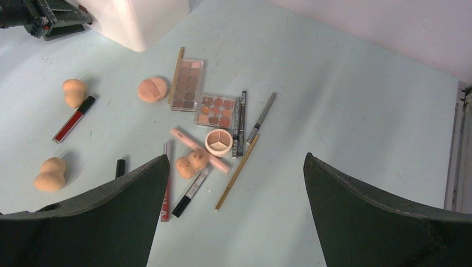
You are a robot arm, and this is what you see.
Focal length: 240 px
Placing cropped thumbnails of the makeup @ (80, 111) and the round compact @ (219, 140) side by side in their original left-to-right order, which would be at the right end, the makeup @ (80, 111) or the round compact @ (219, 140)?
The round compact.
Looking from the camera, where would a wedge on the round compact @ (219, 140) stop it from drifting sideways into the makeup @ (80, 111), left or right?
Left.
